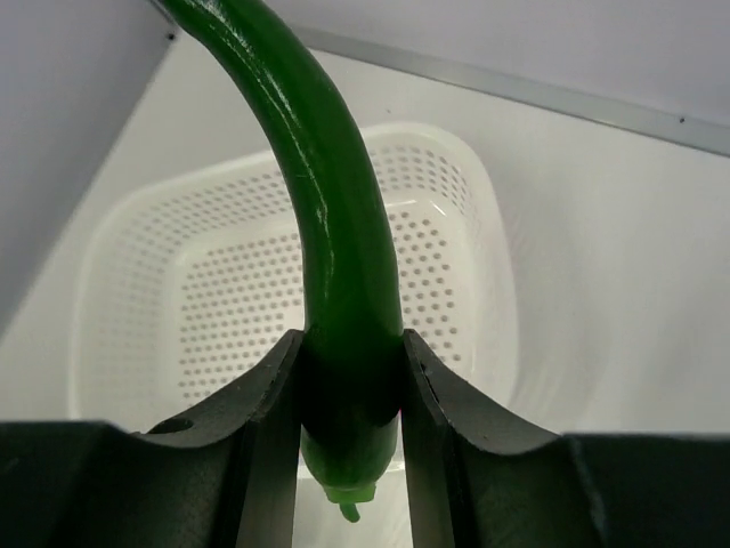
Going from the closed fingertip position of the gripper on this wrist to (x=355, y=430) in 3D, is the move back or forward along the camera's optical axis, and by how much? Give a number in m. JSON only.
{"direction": "back", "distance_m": 0.021}

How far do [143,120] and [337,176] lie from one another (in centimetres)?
53.6

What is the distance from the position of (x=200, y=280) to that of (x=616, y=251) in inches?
14.78

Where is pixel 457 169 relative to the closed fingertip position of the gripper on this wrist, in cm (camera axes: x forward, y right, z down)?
(16.7, 7.0, -9.7)

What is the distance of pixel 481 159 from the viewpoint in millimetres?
392

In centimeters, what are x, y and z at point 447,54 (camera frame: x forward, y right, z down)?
(42.7, 8.0, -21.5)

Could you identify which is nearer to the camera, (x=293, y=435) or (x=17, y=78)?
(x=293, y=435)

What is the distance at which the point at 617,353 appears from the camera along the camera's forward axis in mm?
321

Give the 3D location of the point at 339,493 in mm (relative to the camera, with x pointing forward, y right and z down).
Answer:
(141, -8, 68)

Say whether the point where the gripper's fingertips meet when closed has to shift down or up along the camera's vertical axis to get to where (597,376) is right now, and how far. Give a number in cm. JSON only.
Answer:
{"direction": "down", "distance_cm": 5.1}

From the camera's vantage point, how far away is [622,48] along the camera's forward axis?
1.052 ft

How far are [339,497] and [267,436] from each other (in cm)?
7.5

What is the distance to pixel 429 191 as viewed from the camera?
38.1 cm

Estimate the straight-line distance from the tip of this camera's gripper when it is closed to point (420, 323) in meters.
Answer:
0.23

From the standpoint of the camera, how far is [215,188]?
1.273ft

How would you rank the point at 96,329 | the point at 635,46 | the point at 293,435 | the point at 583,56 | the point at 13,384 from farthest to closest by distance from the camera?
the point at 13,384 → the point at 96,329 → the point at 583,56 → the point at 635,46 → the point at 293,435

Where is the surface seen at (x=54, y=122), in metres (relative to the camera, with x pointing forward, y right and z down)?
(0.557, -0.392, -0.196)

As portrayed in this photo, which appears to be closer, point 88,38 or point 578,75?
point 578,75

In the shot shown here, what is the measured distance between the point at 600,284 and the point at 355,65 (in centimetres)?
32.0

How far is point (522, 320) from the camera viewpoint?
347 mm

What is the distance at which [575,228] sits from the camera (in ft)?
1.15

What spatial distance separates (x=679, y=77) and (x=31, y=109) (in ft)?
2.18

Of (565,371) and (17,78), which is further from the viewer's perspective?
(17,78)

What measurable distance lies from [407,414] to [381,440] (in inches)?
0.58

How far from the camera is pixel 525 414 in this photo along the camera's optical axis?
1.083 ft

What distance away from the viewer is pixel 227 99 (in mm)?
508

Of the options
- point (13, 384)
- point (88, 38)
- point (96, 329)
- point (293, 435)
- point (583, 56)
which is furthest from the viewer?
point (88, 38)
